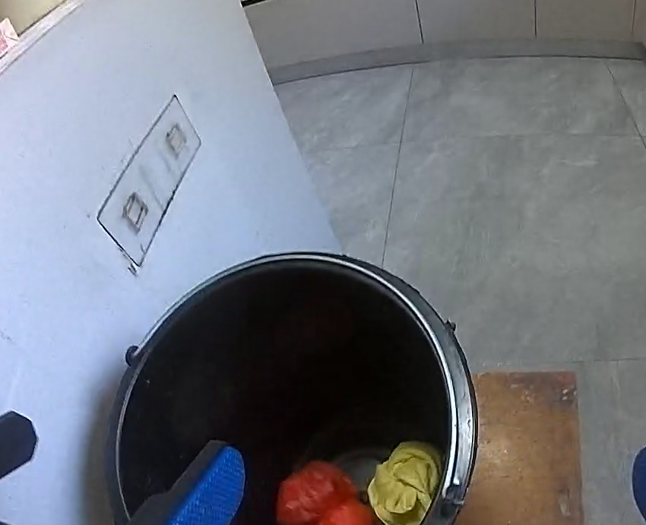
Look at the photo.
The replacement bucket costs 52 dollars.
Q: From where this photo was taken, how far away is the brown board at (x=531, y=473)? Give it in millimeters. Reply in plain English.
A: From where the picture was taken, the brown board at (x=531, y=473) is about 380 millimeters away.
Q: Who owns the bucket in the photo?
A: Can't tell from the photo.
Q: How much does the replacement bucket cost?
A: 52 dollars
Q: Give me the direct distance from pixel (x=340, y=406) to the brown board at (x=531, y=473). Give it in millimeters. Reply in plain English.
A: In the real scene, pixel (x=340, y=406) and the brown board at (x=531, y=473) are separated by 200 millimeters, point to point.
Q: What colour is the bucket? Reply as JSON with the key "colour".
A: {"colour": "black"}
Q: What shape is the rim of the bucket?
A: The rim of the bucket is round.
